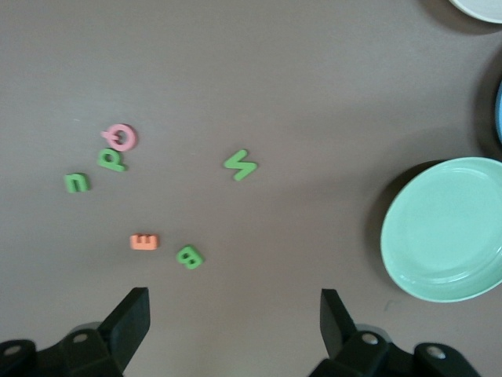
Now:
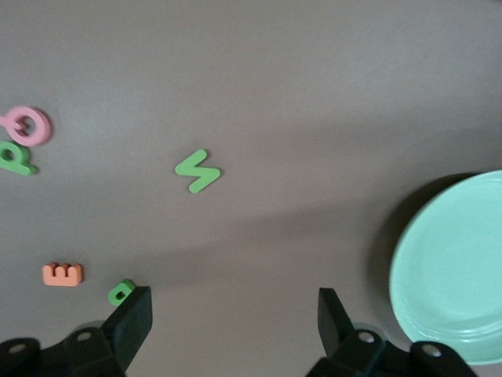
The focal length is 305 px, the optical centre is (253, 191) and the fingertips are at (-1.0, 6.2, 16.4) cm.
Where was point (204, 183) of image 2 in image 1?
[245, 173]
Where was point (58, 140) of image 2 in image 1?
[141, 146]
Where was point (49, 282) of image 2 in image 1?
[135, 247]
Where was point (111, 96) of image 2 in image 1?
[177, 112]
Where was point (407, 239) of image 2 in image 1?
[394, 210]
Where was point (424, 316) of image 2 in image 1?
[409, 269]
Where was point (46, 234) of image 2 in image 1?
[133, 213]
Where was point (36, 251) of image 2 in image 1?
[126, 225]
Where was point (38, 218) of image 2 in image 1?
[127, 202]
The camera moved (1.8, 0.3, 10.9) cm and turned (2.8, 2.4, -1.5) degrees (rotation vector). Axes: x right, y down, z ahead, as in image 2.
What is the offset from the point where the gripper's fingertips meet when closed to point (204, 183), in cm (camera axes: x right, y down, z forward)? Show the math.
Match in image 1: (245, 173)
Lens distortion: small
Without the rotation = (245, 173) rotated by (-2.8, -2.4, 1.5) degrees = (232, 188)
Parallax in x = 232 - 204 = 28 px
Pixels from centre = 232 - 253 = -21 px
Depth = (focal length * move right - pixels from centre * move ahead) / parallax = (305 * 1.8 - (-21) * 10.9) / 28 = (549 - (-228.9)) / 28 = 777.9 / 28 = 27.8 cm
Right of the camera = (x - centre x) * depth / focal length = (204 - 253) * 27.8 / 305 = -4.5 cm
Down from the camera = (y - centre y) * depth / focal length = (183 - 191) * 27.8 / 305 = -0.7 cm
From the fingertips = (right, down, depth) - fingertips = (-4.5, -0.7, 27.8) - (-1.0, 6.2, 16.4) = (-3.5, -6.9, 11.4) cm
Between the fingers? no
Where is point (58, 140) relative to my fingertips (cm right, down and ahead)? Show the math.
Match in image 1: (141, 146)
Lens distortion: small
Without the rotation = (141, 146) rotated by (-2.8, -2.4, 1.5) degrees = (128, 157)
Parallax in x = 128 - 58 = 70 px
Pixels from centre = 128 - 253 = -125 px
Depth = (focal length * move right - pixels from centre * move ahead) / parallax = (305 * 1.8 - (-125) * 10.9) / 70 = (549 - (-1362.5)) / 70 = 1911.5 / 70 = 27.3 cm
Right of the camera: about -17.7 cm
Down from the camera: about -4.6 cm
From the fingertips = (right, down, depth) - fingertips = (-17.7, -4.6, 27.3) - (-1.0, 6.2, 16.4) = (-16.7, -10.8, 10.9) cm
Between the fingers? no
